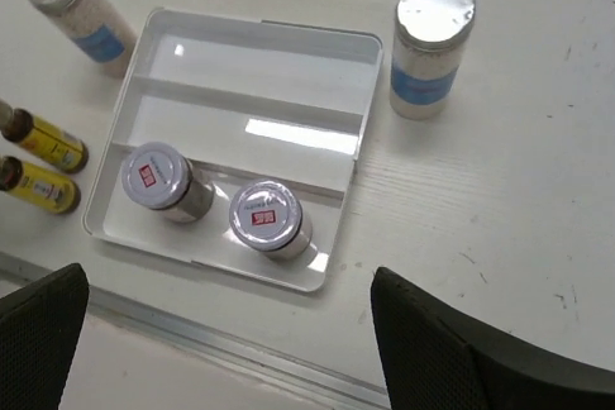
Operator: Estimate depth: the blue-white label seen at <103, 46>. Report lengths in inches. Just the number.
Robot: 21.4
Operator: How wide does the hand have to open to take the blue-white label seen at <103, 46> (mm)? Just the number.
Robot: 38
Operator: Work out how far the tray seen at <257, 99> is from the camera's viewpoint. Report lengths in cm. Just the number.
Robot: 52.9
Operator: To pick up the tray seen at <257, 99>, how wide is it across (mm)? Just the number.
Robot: 269
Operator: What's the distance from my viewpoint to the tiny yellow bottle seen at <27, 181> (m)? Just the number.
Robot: 0.501
